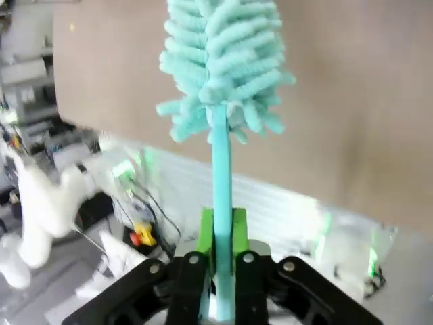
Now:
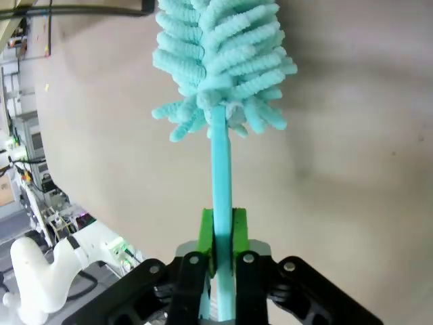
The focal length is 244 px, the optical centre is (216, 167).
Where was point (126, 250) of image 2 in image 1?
[129, 180]
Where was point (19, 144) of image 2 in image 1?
[8, 109]
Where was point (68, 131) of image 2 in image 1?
[96, 59]
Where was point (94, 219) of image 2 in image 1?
hidden
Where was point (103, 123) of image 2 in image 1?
[140, 43]
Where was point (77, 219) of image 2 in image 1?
hidden
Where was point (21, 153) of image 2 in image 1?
[11, 116]
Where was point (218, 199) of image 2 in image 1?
moved
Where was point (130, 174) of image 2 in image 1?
[160, 77]
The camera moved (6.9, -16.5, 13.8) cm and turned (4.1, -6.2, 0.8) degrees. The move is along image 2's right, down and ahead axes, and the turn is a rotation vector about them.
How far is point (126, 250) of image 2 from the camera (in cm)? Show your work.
In image 1: (129, 180)
Lens distortion: too large to triangulate
Depth ≈ 72.1 cm
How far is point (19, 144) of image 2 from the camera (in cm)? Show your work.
In image 1: (8, 109)
Lens distortion: too large to triangulate
Depth ≈ 169.2 cm
